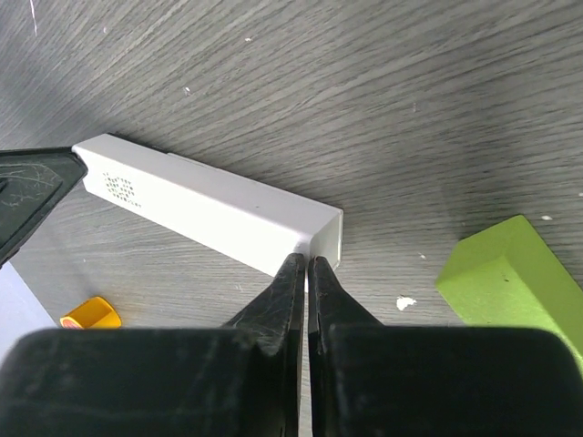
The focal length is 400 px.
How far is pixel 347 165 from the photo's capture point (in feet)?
0.477

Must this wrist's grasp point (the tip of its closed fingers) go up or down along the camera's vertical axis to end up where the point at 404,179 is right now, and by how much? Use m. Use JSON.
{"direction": "up", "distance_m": 0.031}

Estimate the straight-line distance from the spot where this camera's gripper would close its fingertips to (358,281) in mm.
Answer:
35

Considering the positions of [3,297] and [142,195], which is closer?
[142,195]

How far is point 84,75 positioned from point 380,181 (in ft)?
0.578

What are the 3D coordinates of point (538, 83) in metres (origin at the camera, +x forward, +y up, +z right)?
(0.097, 0.035, 0.064)

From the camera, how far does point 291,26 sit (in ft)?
0.432

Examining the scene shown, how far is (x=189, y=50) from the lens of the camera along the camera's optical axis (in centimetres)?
16.4

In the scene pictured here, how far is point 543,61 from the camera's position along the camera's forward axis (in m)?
0.094

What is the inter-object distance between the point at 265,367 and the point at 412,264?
4.59 inches

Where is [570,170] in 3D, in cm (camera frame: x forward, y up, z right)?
(10.2, 1.3, 7.6)

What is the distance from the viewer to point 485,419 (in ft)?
0.096

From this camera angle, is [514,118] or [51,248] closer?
[514,118]

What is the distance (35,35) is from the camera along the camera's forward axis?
0.228 m

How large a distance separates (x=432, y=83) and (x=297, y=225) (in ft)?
0.220

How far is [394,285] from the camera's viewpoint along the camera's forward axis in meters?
0.161

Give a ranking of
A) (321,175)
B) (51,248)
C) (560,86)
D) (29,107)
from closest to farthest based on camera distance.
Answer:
(560,86)
(321,175)
(29,107)
(51,248)

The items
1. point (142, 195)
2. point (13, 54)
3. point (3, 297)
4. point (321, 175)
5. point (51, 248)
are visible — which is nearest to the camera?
point (321, 175)

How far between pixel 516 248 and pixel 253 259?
3.82 inches

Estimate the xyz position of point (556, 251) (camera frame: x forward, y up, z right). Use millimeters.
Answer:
(115, -10, 81)

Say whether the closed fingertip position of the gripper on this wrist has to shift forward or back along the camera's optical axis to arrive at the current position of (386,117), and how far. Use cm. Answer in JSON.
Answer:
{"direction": "back", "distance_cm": 2.2}

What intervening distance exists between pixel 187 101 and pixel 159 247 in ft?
0.400

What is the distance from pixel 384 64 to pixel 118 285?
313 millimetres

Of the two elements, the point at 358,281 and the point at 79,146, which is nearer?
the point at 358,281

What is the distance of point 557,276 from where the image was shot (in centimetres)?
11.1

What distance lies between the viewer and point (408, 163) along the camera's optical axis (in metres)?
0.130

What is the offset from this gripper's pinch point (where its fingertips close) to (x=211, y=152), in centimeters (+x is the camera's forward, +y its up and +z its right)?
(3.9, 4.8, -4.3)
